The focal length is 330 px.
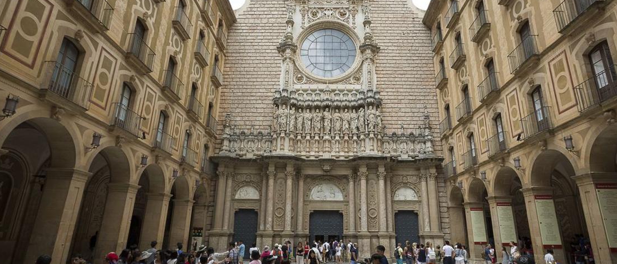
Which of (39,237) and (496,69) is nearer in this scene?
(39,237)

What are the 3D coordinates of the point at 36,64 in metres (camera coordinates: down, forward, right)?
(-1.75, 9.03, -7.07)

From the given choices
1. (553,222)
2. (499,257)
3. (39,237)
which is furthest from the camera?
(499,257)

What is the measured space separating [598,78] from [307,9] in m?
20.3

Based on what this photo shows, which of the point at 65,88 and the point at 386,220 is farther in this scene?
the point at 386,220

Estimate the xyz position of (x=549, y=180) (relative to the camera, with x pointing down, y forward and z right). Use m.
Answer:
(1.91, 12.59, 9.40)

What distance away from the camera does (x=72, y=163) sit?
34.2 feet

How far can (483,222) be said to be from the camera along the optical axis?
690 inches

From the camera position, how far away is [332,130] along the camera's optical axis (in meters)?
22.4

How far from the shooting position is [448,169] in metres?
20.6

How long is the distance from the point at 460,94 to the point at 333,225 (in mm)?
11170

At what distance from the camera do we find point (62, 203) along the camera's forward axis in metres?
10.1

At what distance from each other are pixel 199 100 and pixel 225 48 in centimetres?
655

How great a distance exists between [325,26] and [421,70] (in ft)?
26.8

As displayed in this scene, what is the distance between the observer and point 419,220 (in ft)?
67.9

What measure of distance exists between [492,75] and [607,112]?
22.1 feet

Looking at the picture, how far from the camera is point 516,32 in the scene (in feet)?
44.7

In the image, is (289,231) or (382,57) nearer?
(289,231)

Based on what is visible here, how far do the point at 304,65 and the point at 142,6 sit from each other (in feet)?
42.7

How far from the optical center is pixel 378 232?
19809 millimetres

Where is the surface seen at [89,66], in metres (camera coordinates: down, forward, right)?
(-2.06, 10.89, -6.91)

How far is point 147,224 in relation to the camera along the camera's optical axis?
15372 millimetres

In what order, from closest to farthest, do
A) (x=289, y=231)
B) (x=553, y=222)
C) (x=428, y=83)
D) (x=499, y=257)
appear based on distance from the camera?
(x=553, y=222)
(x=499, y=257)
(x=289, y=231)
(x=428, y=83)
